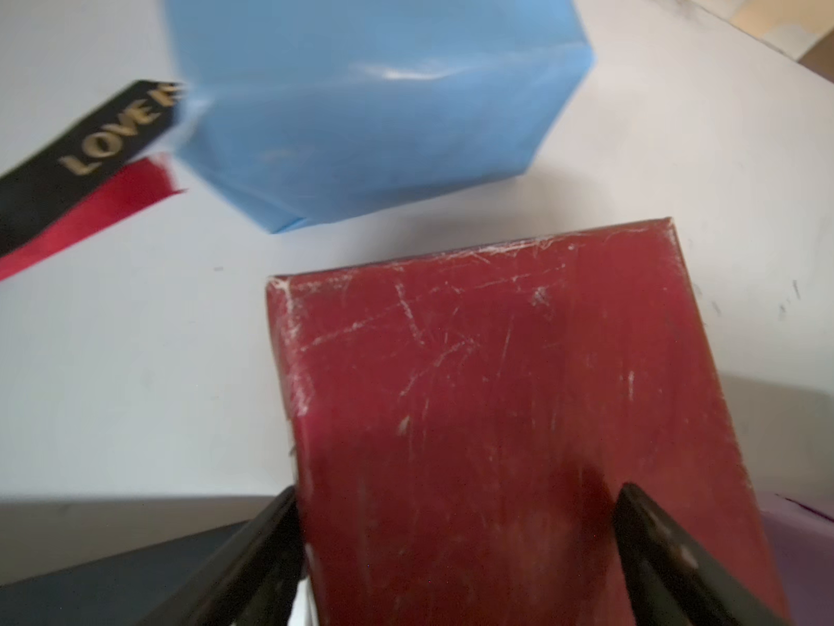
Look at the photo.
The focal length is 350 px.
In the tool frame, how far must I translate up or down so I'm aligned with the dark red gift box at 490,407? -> up by 2.7 cm
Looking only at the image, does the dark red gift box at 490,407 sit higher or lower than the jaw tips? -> higher
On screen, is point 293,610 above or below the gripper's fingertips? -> below
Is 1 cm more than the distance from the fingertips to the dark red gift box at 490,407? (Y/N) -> N
